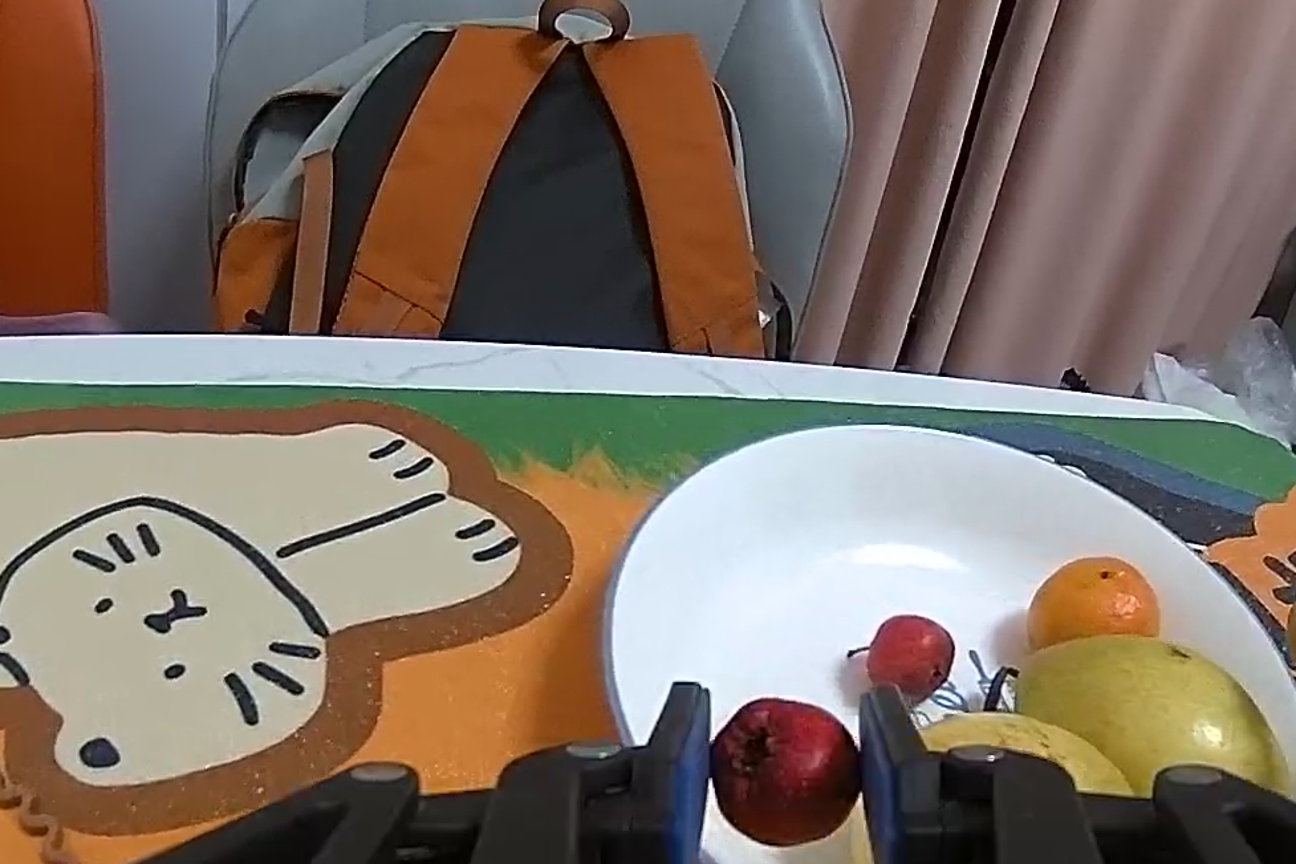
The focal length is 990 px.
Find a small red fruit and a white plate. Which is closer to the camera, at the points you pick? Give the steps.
Small red fruit: at (781, 759), depth ~ 12.1 cm
White plate: at (774, 562), depth ~ 30.3 cm
Compare the depths: 12.1 < 30.3
Closer: small red fruit
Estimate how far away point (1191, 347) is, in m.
2.020
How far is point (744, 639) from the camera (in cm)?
28.3
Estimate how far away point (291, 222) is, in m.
0.558
